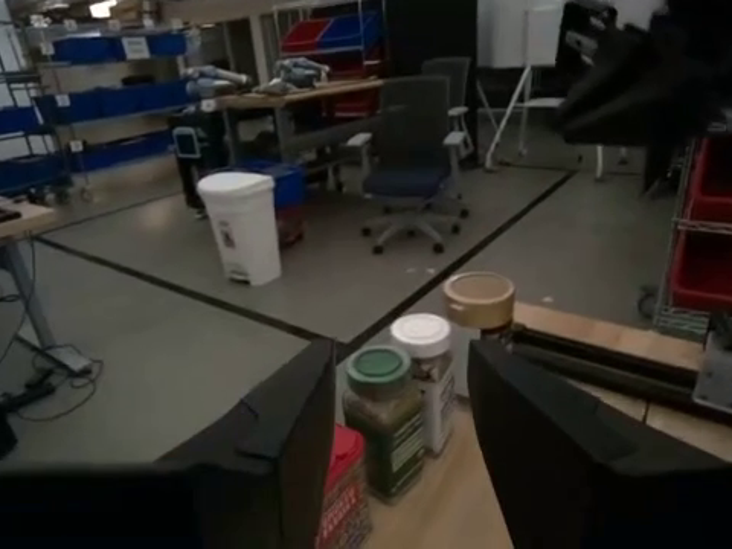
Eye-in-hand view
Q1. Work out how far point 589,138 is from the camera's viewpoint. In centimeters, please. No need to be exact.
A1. around 31 centimeters

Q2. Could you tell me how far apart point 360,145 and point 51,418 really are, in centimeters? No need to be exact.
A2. around 240 centimeters

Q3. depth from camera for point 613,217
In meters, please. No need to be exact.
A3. around 3.58 meters

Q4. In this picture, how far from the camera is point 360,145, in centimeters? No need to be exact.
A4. around 341 centimeters

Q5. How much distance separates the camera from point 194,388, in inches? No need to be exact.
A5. around 82 inches

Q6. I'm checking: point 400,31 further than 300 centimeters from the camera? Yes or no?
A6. yes

